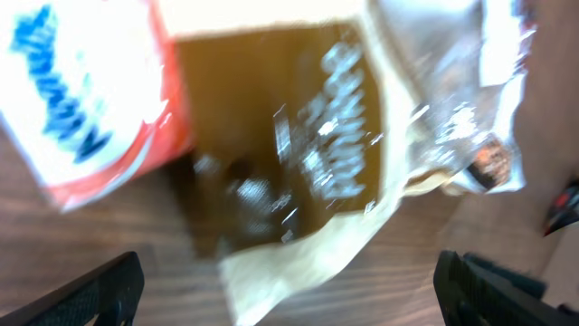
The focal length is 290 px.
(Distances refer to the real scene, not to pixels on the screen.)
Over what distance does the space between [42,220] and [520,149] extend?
39.4 centimetres

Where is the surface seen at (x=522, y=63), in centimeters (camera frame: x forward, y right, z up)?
(24.5, 19.6, 8.4)

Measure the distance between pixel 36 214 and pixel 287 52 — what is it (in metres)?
0.089

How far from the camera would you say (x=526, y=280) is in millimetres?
247

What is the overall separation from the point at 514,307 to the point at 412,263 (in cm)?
20.3

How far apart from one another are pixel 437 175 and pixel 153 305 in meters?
0.169

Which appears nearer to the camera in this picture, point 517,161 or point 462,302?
point 462,302

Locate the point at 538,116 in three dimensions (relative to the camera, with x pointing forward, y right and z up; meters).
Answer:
(0.310, 0.266, 0.050)

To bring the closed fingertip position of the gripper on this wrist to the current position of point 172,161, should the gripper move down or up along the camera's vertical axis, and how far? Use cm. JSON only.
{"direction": "up", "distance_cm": 3.4}

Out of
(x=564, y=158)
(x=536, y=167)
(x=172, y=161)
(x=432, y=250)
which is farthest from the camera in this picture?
(x=564, y=158)

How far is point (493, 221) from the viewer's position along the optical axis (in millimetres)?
339

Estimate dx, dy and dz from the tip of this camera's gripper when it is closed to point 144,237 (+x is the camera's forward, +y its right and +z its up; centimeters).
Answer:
(1.5, -5.4, 0.6)

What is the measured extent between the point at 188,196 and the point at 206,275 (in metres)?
0.041

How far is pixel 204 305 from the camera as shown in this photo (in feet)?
0.449

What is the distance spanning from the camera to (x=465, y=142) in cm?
17.3

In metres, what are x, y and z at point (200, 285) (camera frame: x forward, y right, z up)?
(0.132, -0.041, -0.055)

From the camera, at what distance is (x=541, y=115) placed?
31.3 cm

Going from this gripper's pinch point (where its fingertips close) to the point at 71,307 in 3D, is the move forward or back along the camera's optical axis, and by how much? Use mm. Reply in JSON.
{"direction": "back", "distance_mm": 29}

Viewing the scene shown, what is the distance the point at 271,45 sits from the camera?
0.257 feet

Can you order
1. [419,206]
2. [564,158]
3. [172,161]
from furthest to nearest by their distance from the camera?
1. [564,158]
2. [419,206]
3. [172,161]

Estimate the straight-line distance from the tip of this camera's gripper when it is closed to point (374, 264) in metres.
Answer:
0.141

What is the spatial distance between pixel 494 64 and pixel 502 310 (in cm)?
14.4

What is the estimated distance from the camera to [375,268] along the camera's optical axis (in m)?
0.217

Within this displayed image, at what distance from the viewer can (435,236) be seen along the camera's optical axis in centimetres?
25.9

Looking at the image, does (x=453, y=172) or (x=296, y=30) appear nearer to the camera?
(x=296, y=30)

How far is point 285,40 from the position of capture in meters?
0.080

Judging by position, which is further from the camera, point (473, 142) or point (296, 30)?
point (473, 142)
